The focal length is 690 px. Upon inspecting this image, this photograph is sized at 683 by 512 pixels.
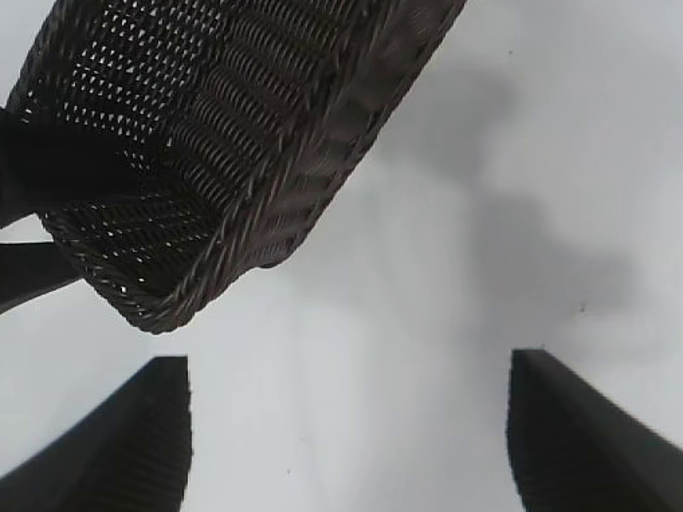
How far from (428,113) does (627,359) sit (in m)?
0.159

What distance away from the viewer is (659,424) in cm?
29.1

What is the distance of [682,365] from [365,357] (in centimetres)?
14.8

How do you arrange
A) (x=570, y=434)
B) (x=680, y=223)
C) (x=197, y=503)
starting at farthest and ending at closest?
(x=197, y=503)
(x=680, y=223)
(x=570, y=434)

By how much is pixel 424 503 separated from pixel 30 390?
1.031 ft

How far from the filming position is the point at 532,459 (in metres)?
0.111

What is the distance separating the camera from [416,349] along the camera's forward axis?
35.0 cm

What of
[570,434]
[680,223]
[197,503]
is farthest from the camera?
[197,503]

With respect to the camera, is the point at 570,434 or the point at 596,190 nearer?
the point at 570,434

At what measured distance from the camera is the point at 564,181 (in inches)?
12.91

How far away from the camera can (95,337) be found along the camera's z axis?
0.478m

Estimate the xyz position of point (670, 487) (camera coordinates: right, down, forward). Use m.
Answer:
(0.036, 0.025, 0.078)

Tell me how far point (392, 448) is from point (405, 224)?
0.114 meters

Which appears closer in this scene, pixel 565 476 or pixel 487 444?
pixel 565 476

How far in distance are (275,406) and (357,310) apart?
0.240 ft

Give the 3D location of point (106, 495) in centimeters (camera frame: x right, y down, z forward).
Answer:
(-2.8, 2.9, 8.5)

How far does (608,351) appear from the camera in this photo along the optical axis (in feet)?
0.999

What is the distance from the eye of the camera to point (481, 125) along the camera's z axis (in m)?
0.353

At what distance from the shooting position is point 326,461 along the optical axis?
1.203ft

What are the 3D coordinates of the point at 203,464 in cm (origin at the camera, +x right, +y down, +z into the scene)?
(-8.1, 12.2, 41.0)

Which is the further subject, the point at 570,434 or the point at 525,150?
the point at 525,150

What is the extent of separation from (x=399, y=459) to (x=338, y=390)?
0.047 m

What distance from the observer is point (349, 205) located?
383 mm
